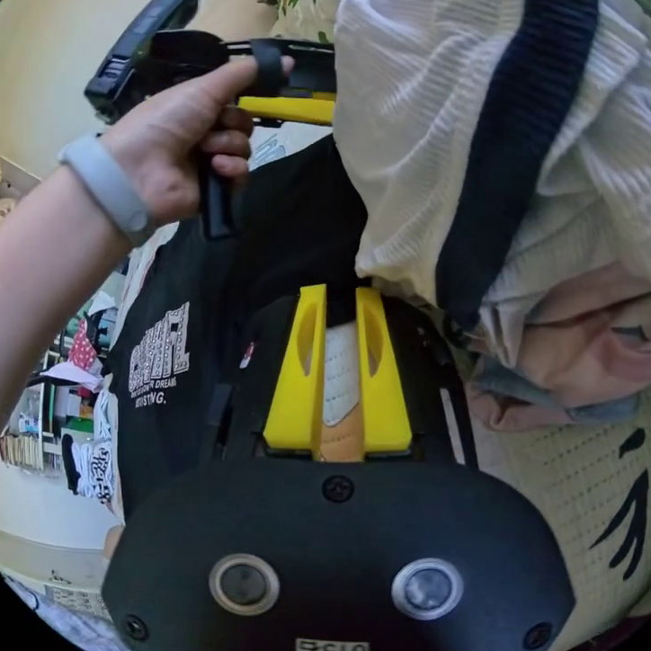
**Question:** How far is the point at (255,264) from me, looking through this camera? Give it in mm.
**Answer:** 260 millimetres

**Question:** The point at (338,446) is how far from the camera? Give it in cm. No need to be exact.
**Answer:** 17 centimetres

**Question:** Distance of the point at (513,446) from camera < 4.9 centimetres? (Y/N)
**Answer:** N

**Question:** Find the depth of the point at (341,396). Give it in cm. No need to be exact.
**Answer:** 17 centimetres

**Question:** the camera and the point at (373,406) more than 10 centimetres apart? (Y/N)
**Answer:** N

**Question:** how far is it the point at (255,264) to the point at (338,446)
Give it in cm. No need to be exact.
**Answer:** 19 centimetres

